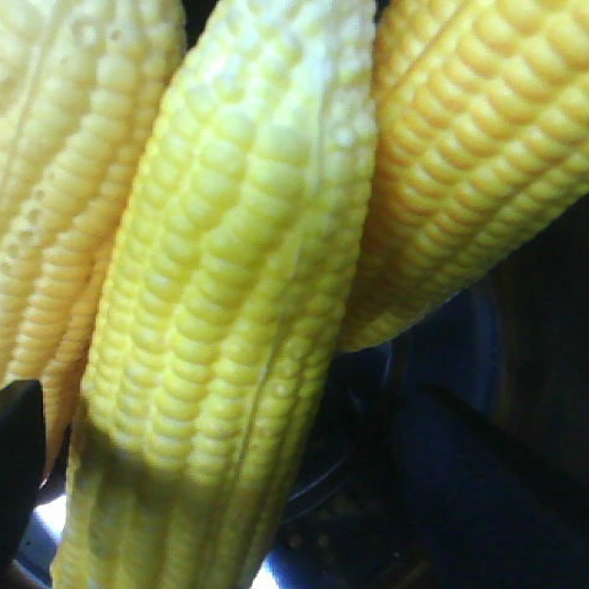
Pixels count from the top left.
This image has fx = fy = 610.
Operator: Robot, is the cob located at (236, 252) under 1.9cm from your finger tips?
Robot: Nope.
